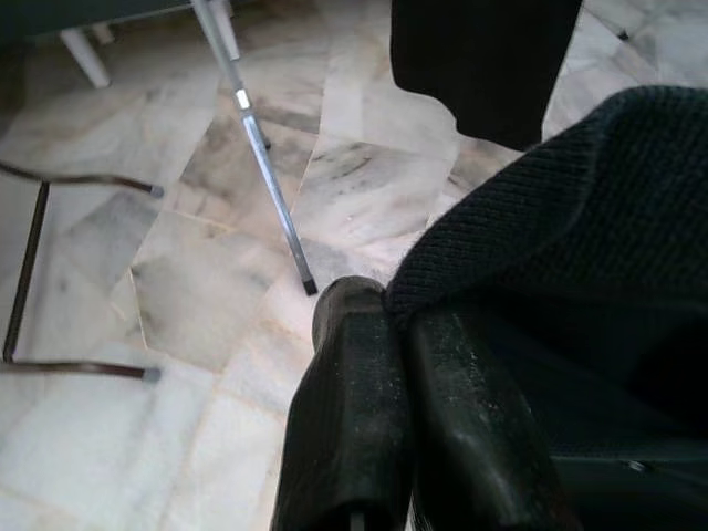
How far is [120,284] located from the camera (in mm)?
904

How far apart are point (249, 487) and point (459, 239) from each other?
74.6 centimetres

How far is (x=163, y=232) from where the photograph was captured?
3.156 feet

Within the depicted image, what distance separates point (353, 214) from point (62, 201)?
67.8 cm

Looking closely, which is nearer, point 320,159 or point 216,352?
point 216,352

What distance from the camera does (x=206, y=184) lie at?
3.360 ft

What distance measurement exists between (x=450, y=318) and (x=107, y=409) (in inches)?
34.64

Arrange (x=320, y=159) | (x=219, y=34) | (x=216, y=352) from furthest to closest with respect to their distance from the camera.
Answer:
(x=320, y=159), (x=216, y=352), (x=219, y=34)

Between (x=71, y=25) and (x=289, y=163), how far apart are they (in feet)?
1.93

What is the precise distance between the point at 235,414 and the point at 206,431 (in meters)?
0.05

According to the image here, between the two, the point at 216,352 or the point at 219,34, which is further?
the point at 216,352

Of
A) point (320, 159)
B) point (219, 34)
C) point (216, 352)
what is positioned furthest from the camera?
point (320, 159)

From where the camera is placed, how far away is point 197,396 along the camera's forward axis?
779 millimetres

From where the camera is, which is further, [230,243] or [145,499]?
[230,243]

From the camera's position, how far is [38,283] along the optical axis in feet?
3.02

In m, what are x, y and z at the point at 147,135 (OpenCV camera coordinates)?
(-0.523, -0.326, 1.126)

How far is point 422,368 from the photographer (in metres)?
0.06

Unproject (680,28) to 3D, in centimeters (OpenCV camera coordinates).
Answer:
(87.3, -63.4, 119.4)

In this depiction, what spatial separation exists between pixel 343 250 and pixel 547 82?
469 millimetres

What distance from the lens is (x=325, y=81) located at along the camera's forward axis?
3.874 feet

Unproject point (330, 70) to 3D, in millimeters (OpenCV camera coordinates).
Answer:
(-68, -525, 1204)

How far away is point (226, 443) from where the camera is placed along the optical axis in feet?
2.41

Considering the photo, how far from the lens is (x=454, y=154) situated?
1.01 metres
